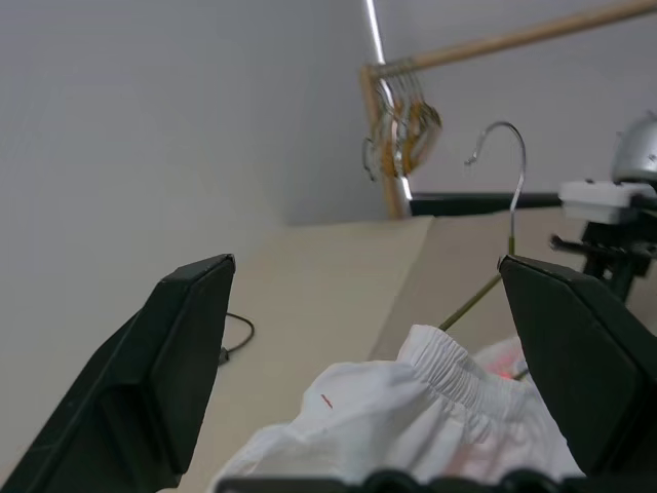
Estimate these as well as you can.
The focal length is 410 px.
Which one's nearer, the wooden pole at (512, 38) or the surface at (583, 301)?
surface at (583, 301)
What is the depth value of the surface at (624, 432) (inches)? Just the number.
2.5
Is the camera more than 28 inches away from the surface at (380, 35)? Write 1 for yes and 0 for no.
1
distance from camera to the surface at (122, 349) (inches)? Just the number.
2.5
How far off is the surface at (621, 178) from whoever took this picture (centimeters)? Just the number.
33.4
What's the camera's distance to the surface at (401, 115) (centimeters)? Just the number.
78.2
